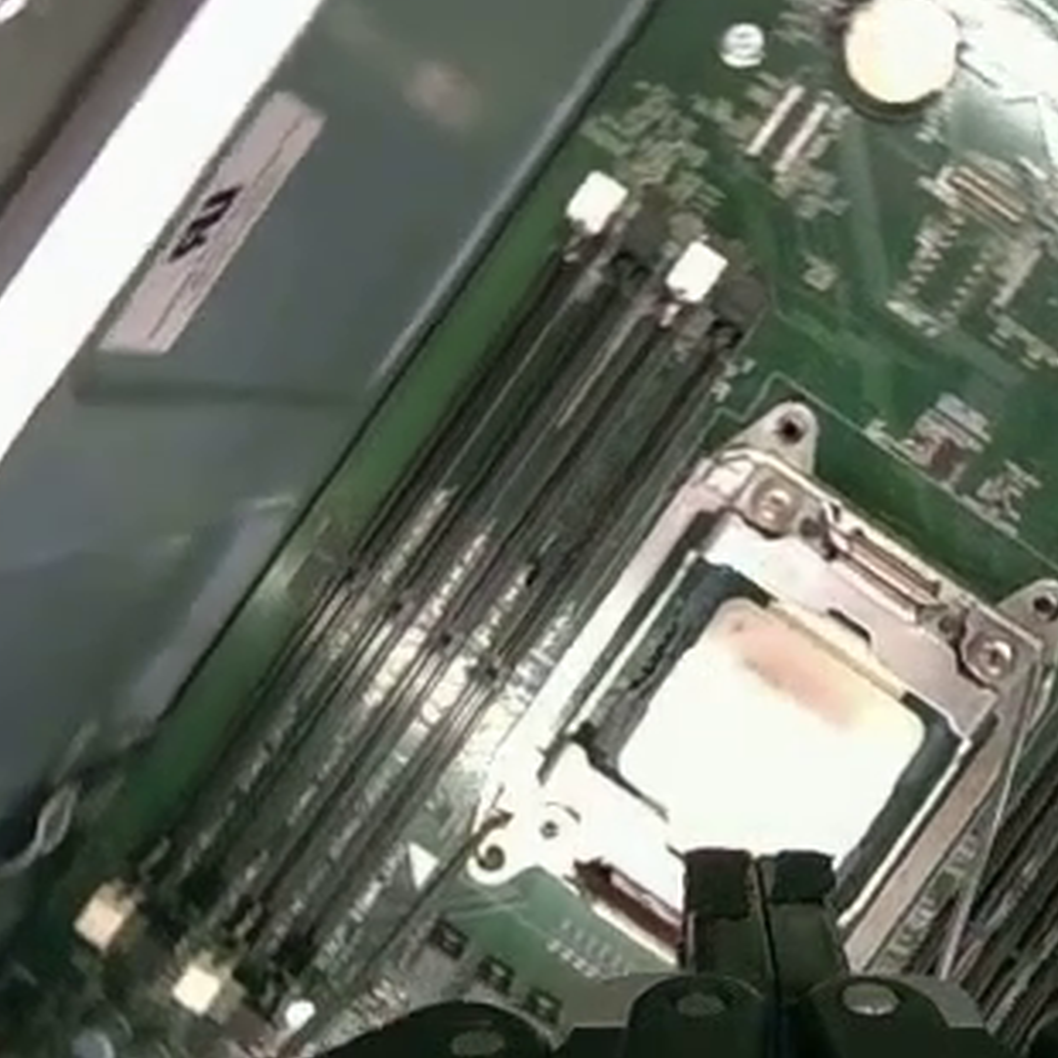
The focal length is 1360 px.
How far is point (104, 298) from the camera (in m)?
0.096
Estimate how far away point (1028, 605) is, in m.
0.241
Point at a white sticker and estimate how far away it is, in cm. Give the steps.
Location: (162, 325)
Edge pixels: (128, 353), (301, 100)
Apparent size = √((301 − 128)² + (353 − 100)²) = 306 px
Real size ≈ 3.1 cm
Depth = focal length × real size ÷ apparent size = 1360 × 3.1 ÷ 306 = 13.8 cm
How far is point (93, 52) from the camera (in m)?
0.095
